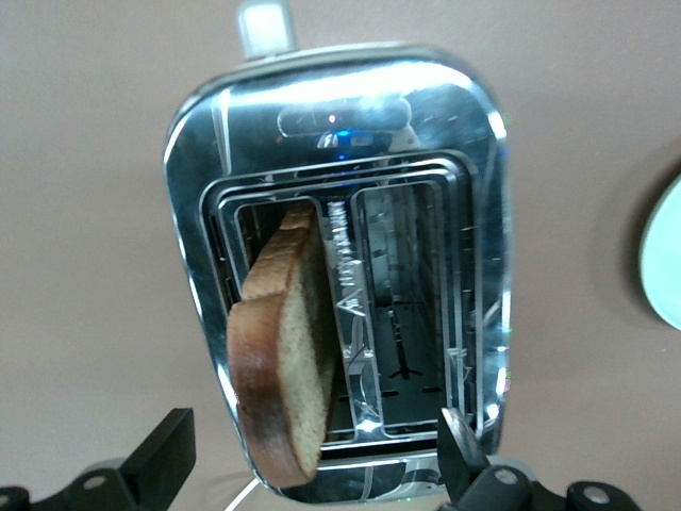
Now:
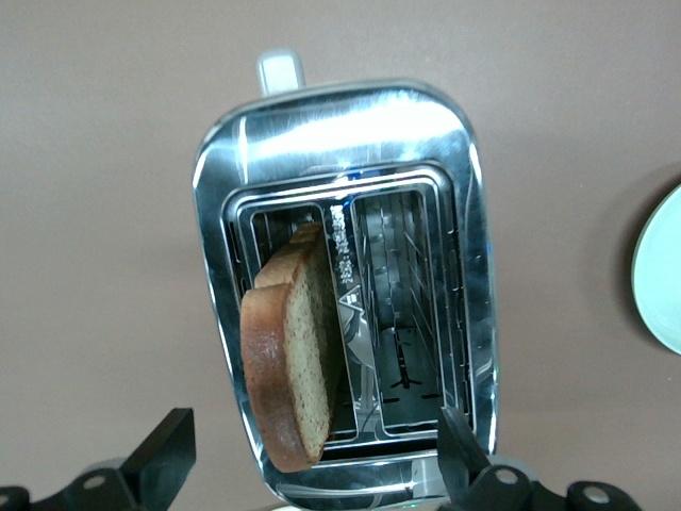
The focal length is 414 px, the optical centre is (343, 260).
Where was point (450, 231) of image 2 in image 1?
[465, 228]
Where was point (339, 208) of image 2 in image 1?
[339, 204]
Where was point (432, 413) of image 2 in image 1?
[433, 411]
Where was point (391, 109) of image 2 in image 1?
[403, 83]
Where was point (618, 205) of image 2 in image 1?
[635, 175]
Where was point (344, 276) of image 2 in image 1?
[343, 278]
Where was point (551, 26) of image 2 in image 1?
out of view
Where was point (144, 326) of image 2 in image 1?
[125, 298]
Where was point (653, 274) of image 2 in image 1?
[663, 248]
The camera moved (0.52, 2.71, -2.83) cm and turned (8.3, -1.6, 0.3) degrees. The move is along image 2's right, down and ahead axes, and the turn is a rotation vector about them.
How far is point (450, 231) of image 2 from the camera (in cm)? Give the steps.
In image 1: (465, 228)
Lens distortion: small
Corrected for the turn = (465, 228) rotated by (-8.3, 1.6, -0.3) degrees = (478, 287)
Disparity in y = 287 - 231 = 56 px
Pixels from centre = 287 - 260 = 27 px
Depth = (focal length * move down - pixels from centre * move ahead) / disparity = (414 * 2.71 - 27 * (-2.83)) / 56 = (1121.94 - (-76.41)) / 56 = 1198.35 / 56 = 21.4 cm
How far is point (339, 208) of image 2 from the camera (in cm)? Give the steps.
In image 1: (339, 204)
Lens distortion: small
Corrected for the turn = (339, 204) rotated by (-8.3, 1.6, -0.3) degrees = (350, 264)
Disparity in y = 264 - 208 = 56 px
Pixels from centre = 264 - 260 = 4 px
Depth = (focal length * move down - pixels from centre * move ahead) / disparity = (414 * 2.71 - 4 * (-2.83)) / 56 = (1121.94 - (-11.32)) / 56 = 1133.26 / 56 = 20.2 cm
